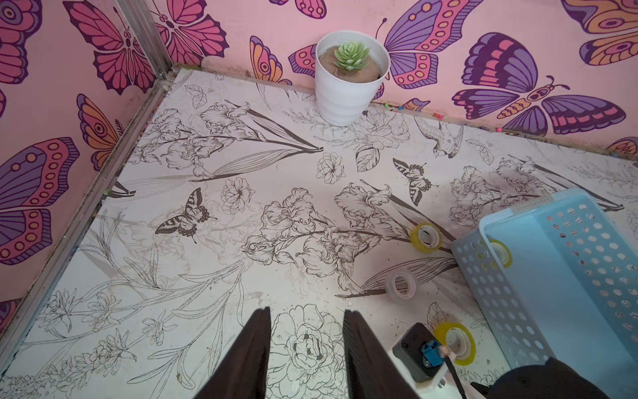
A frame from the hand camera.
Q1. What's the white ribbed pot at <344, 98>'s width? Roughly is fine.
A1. 5 inches.

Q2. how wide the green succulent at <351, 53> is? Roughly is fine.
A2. 2 inches.

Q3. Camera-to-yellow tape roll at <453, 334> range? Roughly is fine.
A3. 13 inches.

